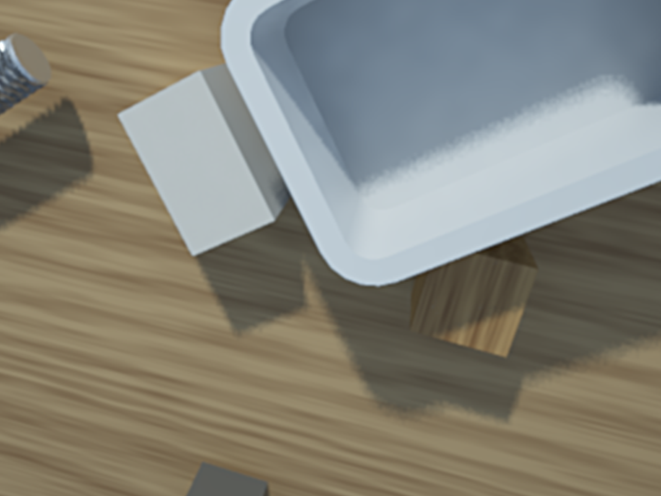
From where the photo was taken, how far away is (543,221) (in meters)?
0.190

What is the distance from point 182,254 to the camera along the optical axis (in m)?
0.266

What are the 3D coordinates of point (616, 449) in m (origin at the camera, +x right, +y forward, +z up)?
(0.106, 0.271, -0.075)

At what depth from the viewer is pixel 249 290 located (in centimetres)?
26.8

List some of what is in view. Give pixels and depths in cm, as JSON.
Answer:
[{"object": "bin", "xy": [510, 49], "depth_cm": 22.6}, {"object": "block", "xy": [207, 158], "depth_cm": 21.8}, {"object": "cube", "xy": [476, 296], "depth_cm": 22.4}]

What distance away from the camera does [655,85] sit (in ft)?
0.737

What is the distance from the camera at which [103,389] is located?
0.959 feet

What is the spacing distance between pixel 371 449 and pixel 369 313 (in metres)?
0.061

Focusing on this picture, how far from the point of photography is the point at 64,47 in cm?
24.5

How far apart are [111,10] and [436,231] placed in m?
0.141

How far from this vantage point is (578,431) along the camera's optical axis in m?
0.270

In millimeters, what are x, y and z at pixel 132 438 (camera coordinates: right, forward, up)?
(-88, 299, -84)

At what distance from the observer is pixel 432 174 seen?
24.2 cm
